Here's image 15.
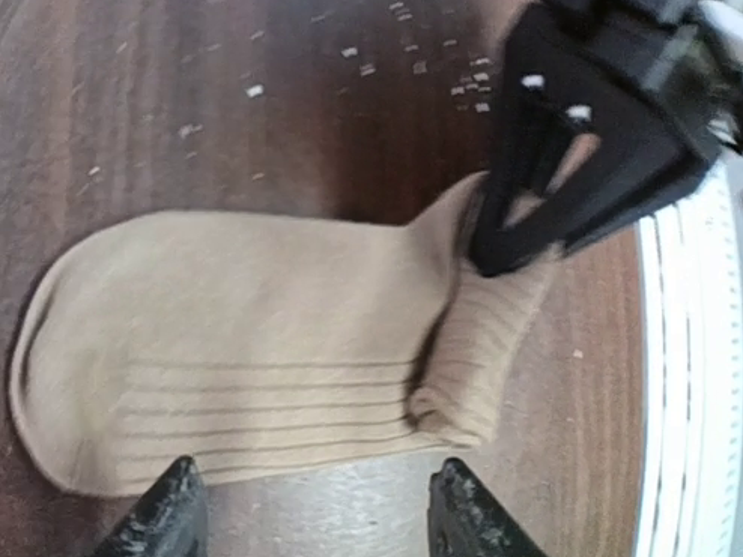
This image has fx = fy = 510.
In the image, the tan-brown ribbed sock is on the left.
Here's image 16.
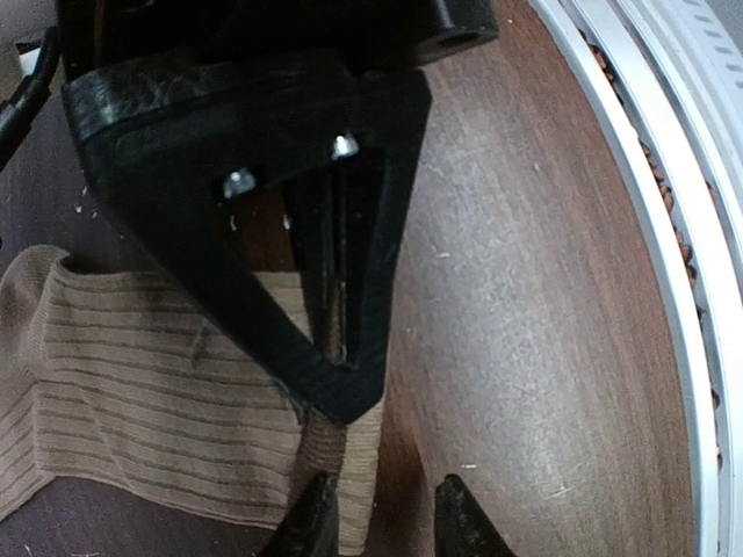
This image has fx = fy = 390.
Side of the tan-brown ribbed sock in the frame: left.
